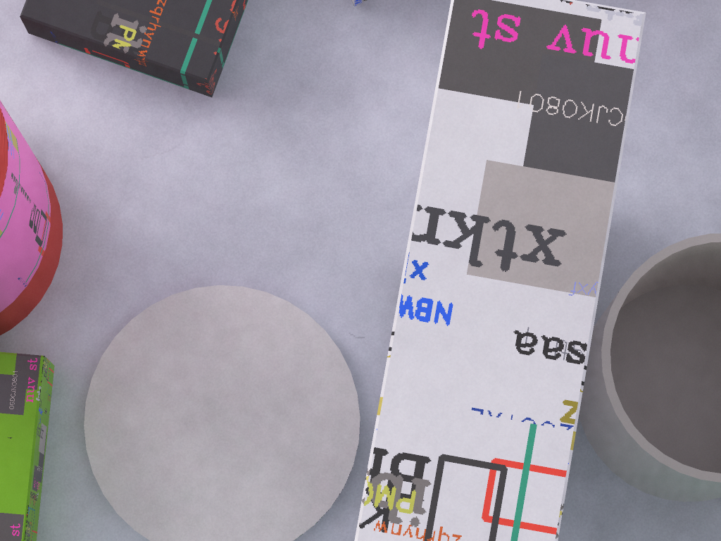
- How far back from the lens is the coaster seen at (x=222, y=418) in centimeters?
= 96
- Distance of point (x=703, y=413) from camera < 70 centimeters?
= no
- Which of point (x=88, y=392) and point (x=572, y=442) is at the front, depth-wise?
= point (x=572, y=442)
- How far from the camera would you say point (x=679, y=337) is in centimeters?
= 96
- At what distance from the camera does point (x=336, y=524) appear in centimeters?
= 95
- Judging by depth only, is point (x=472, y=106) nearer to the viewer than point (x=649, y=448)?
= yes
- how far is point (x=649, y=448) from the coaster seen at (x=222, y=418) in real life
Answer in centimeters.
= 18
